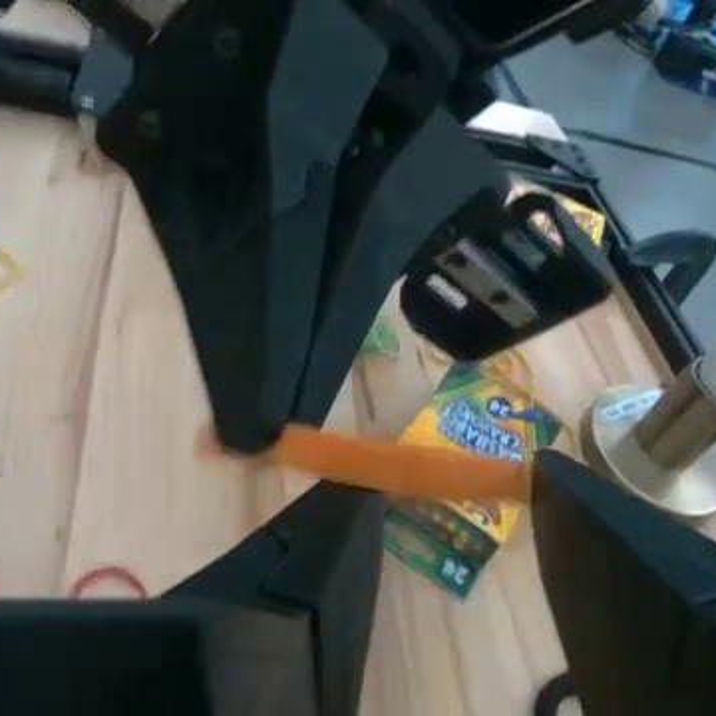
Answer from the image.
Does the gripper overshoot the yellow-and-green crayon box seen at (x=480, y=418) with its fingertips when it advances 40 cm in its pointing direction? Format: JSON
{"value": true}
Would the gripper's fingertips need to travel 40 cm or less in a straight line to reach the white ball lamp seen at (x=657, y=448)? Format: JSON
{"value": true}
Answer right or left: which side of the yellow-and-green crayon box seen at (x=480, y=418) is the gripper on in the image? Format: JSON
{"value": "left"}
